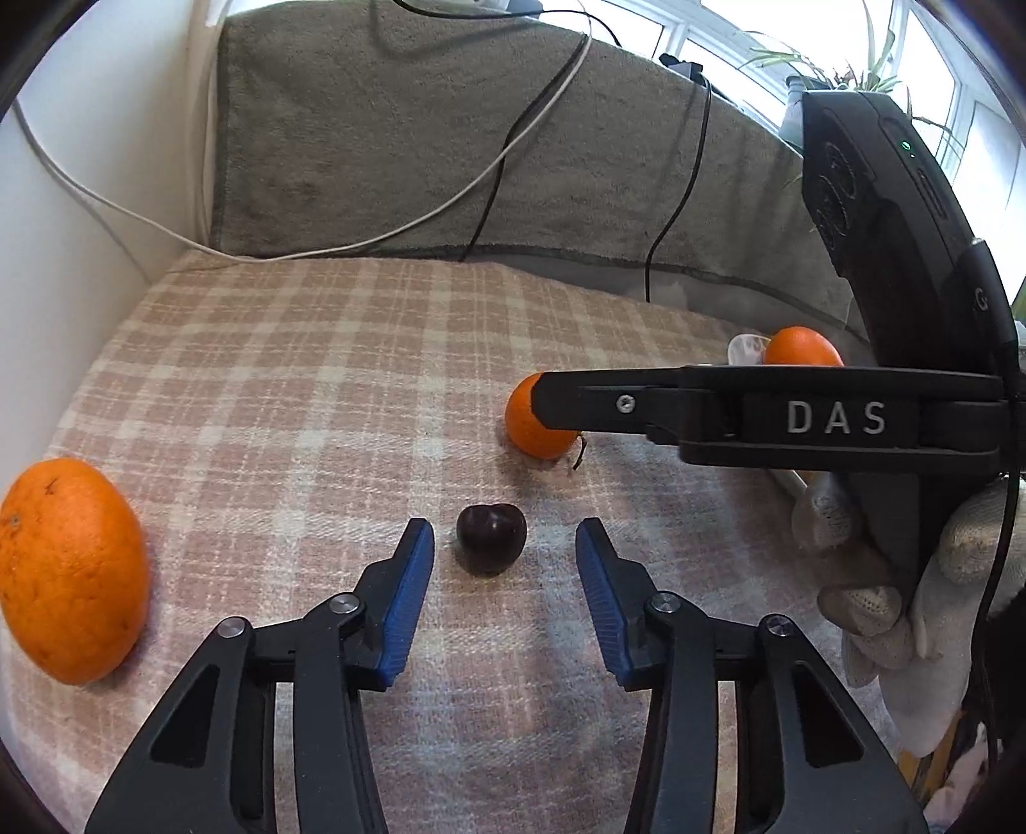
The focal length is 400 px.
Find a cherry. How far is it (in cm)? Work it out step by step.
Position in the image: (491, 536)
Edges: (457, 541), (526, 538)
Apparent size = √((526 - 457)² + (541 - 538)²) = 69 px
Physical size ≈ 2.3 cm
Depth = focal length · physical size / apparent size = 400 · 2.3 / 69 = 13.3 cm
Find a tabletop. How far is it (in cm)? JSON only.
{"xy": [270, 385], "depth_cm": 15.7}
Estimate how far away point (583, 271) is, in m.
0.300
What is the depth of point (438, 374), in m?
0.189
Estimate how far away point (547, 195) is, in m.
0.254
